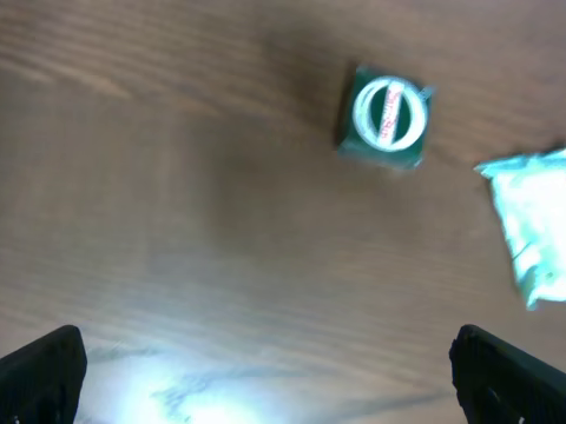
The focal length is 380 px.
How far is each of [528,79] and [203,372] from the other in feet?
1.207

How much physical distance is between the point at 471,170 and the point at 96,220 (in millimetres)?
303

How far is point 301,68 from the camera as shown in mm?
319

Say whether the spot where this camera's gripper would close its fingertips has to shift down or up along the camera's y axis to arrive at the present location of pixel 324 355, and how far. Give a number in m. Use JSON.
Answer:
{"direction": "down", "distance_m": 0.073}

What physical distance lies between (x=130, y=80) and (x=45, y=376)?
268 millimetres

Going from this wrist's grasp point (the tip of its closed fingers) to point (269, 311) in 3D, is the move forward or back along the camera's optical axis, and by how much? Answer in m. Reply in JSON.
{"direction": "forward", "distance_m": 0.192}

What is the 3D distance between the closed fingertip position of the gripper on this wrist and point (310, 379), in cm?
21.1

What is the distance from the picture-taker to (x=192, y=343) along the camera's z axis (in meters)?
0.276

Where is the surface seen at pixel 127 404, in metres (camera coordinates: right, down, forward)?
(-0.110, 0.137, 0.264)

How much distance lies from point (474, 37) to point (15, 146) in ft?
1.288

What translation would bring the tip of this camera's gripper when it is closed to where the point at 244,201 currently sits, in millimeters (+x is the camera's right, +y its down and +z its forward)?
(-25, -42, 202)

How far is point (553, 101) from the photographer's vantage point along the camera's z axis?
34.6cm

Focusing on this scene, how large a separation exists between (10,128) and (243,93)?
18.1cm

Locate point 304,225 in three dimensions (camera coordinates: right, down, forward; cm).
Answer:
(1.7, 1.1, 30.0)

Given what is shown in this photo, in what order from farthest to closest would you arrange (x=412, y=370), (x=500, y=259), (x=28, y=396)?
1. (x=500, y=259)
2. (x=412, y=370)
3. (x=28, y=396)

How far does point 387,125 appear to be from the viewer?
29.3 cm

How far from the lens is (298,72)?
31.8cm

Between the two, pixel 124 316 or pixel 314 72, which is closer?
pixel 124 316

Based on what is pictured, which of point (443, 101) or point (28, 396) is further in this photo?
point (443, 101)

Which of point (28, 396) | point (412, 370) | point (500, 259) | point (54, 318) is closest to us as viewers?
point (28, 396)

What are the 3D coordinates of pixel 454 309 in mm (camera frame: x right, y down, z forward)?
(135, 77, 306)

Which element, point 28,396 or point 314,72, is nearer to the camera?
point 28,396

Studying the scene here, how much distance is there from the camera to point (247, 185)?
0.299 m

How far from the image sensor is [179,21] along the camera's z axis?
1.020ft

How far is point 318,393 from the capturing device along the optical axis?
283mm

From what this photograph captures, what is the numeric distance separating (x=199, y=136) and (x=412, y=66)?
0.625 ft

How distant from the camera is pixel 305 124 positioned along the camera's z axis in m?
0.312
